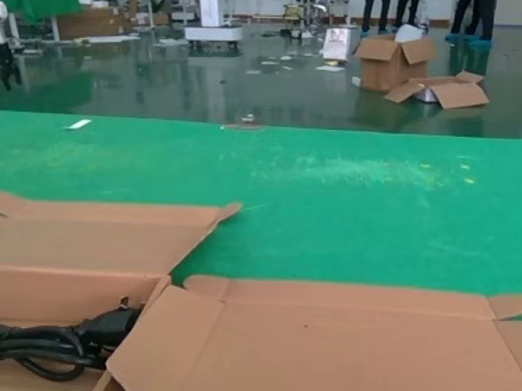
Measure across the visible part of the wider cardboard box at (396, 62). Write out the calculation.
Real size ≈ 53.1 cm
Edges: (362, 67), (434, 57)
Apparent size = sqrt((434 - 362)^2 + (67 - 57)^2) = 73 px
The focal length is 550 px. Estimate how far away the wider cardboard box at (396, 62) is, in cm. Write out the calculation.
Distance = focal length * real size / apparent size = 550 * 53.1 / 73 = 400.1 cm
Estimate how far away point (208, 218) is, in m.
0.641
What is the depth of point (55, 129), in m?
0.946
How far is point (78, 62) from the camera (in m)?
5.070
